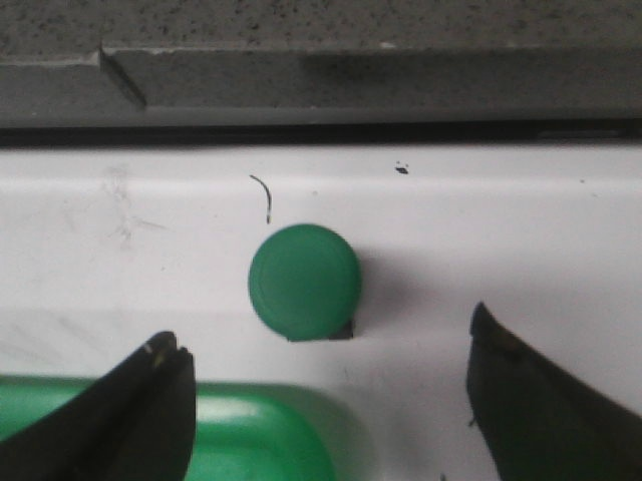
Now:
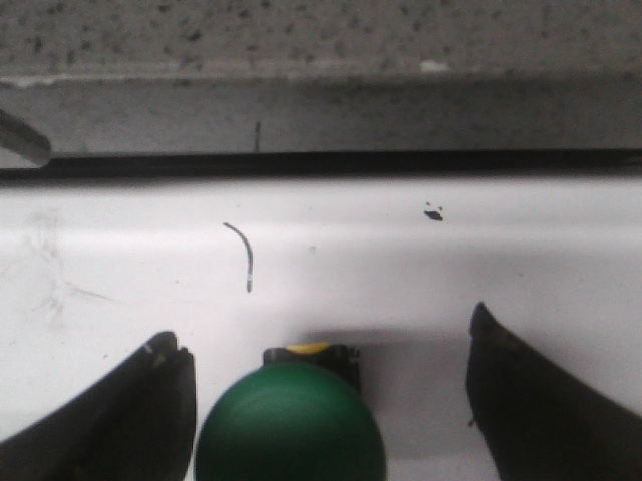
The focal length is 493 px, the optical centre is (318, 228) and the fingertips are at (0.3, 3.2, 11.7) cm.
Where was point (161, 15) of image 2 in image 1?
[236, 15]
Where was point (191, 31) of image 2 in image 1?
[253, 24]
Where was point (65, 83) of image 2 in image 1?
[180, 52]
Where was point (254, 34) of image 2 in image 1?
[289, 26]
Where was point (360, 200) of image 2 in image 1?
[349, 159]
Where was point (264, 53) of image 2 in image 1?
[294, 37]
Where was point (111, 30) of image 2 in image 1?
[208, 22]
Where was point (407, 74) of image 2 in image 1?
[373, 49]
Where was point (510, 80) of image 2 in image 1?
[430, 55]
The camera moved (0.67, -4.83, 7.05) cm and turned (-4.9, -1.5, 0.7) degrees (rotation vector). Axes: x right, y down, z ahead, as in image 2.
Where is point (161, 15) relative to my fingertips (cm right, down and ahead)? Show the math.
In image 1: (236, 15)
Lens distortion: small
With the camera's turn undone = (236, 15) rotated by (4.9, 1.5, -0.7) degrees = (243, -35)
Parallax in x = 243 - 161 = 82 px
Pixels from centre = 243 - 318 = -75 px
Depth = (focal length * move right - pixels from centre * move ahead) / parallax = (493 * 0.67 - (-75) * 7.05) / 82 = (330.31 - (-528.75)) / 82 = 859.06 / 82 = 10.5 cm
Right of the camera = (x - centre x) * depth / focal length = (161 - 318) * 10.5 / 493 = -3.3 cm
Down from the camera = (y - centre y) * depth / focal length = (15 - 228) * 10.5 / 493 = -4.5 cm
From the fingertips = (right, down, depth) - fingertips = (-3.3, -4.5, 10.5) - (0.3, 3.2, 11.7) = (-3.6, -7.7, -1.2) cm
If I closed now, would that point be between the fingertips? no
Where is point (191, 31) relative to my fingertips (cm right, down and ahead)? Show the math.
In image 1: (253, 24)
Lens distortion: small
With the camera's turn undone = (253, 24) rotated by (4.9, 1.5, -0.7) degrees = (261, -26)
Parallax in x = 261 - 191 = 70 px
Pixels from centre = 261 - 318 = -57 px
Depth = (focal length * move right - pixels from centre * move ahead) / parallax = (493 * 0.67 - (-57) * 7.05) / 70 = (330.31 - (-401.85)) / 70 = 732.16 / 70 = 10.5 cm
Right of the camera = (x - centre x) * depth / focal length = (191 - 318) * 10.5 / 493 = -2.7 cm
Down from the camera = (y - centre y) * depth / focal length = (31 - 228) * 10.5 / 493 = -4.2 cm
From the fingertips = (right, down, depth) - fingertips = (-2.7, -4.2, 10.5) - (0.3, 3.2, 11.7) = (-3.0, -7.4, -1.2) cm
If I closed now, would that point be between the fingertips? no
